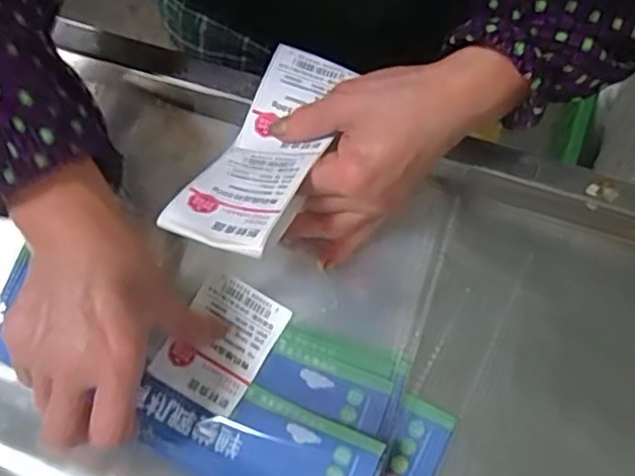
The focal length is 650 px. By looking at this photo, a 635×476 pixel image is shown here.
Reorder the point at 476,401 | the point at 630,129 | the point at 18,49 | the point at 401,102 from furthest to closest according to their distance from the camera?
the point at 630,129 → the point at 476,401 → the point at 401,102 → the point at 18,49

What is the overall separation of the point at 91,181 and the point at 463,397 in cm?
25.8

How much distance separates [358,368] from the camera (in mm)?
412

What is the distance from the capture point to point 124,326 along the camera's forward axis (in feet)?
1.079

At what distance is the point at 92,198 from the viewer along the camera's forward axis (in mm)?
328

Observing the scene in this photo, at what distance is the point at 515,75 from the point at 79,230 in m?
0.239

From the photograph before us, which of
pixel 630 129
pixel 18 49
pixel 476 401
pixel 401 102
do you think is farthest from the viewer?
pixel 630 129

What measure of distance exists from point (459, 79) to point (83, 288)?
0.741 feet

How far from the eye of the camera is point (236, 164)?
0.395 m

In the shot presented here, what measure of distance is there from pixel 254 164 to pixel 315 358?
0.129 m

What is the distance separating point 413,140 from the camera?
1.174ft

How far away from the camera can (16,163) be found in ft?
1.019

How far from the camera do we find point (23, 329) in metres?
0.332

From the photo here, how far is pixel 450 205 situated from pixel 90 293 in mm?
237

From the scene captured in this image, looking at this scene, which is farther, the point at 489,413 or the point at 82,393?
the point at 489,413

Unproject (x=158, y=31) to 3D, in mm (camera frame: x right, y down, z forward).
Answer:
(-315, -408, 1274)

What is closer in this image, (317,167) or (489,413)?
(317,167)

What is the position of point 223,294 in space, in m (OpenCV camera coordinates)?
(-0.061, 0.037, 0.420)

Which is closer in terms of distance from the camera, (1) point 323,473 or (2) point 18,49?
(2) point 18,49

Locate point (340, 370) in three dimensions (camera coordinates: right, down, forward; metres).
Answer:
(0.014, 0.084, 0.411)

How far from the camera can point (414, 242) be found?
431 millimetres

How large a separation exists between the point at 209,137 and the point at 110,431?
0.197 m

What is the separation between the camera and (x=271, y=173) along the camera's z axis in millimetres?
384
